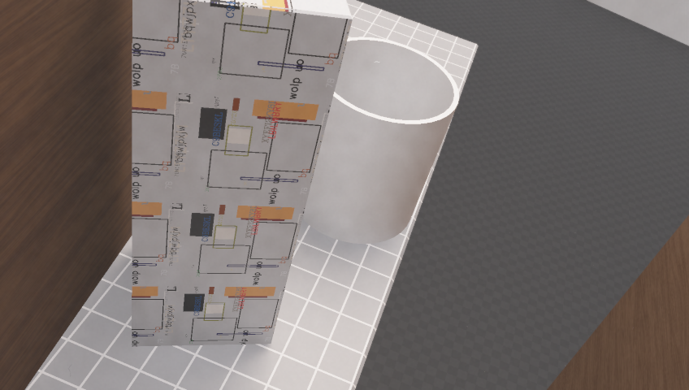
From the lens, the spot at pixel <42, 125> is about 24.3 centimeters away.
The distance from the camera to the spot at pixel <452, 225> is 159.8 centimeters.
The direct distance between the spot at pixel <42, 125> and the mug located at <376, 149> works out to 17.8 centimeters.
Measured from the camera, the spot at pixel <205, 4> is 20.9 centimeters away.
